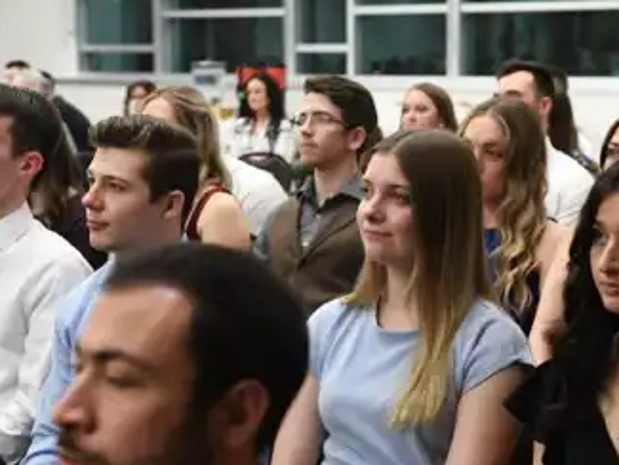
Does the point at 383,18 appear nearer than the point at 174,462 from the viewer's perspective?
No

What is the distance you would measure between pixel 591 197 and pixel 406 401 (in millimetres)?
504

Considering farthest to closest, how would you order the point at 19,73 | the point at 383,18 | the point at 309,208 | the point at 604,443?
the point at 383,18
the point at 19,73
the point at 309,208
the point at 604,443

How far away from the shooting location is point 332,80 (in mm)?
4100

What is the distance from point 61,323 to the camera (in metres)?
2.59

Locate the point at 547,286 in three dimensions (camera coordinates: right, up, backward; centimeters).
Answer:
(59, -13, -309)

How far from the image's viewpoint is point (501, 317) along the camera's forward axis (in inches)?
92.4

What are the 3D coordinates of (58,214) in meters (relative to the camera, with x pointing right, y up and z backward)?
(-0.65, 0.05, -3.30)

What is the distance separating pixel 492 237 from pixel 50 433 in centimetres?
148

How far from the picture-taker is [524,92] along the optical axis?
16.3 ft

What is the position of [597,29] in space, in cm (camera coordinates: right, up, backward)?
(205, 145, -901)

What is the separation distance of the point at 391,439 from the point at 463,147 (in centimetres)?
58

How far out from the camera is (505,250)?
3.32 m

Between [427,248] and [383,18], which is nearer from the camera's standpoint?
[427,248]

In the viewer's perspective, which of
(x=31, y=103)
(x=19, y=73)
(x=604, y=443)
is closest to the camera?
(x=604, y=443)

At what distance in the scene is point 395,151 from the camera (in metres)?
2.44

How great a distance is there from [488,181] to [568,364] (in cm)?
143

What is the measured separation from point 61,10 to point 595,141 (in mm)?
6082

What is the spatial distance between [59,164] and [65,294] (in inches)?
19.3

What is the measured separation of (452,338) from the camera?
231 centimetres

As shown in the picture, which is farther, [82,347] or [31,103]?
[31,103]

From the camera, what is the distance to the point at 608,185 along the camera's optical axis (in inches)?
80.8

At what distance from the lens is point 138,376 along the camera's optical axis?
115cm
